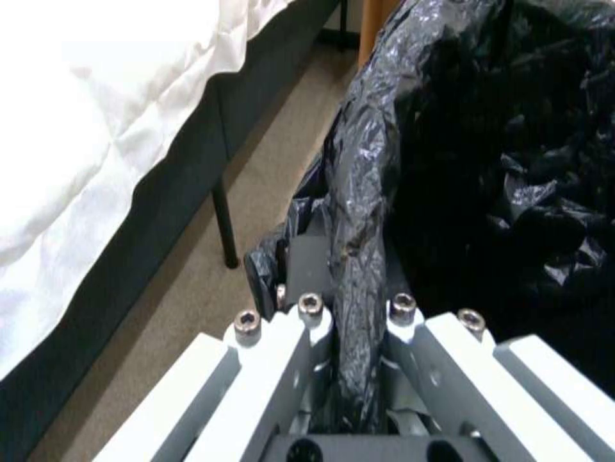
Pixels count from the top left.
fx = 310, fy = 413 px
Next, the distance between the dark bed leg @ (223, 224) and the point at (280, 341). (in metres) Round it. Just the number.
0.53
Next, the distance between the point at (39, 280) and the point at (410, 319). (in metres) Round it. Just the number.
0.22
Next, the distance between the point at (140, 183) and the point at (103, 37). (in metres) Round it. Just the number.
0.14
Next, the distance between the point at (49, 54) and the point at (172, 137). (in metres) Round it. Just the number.
0.13
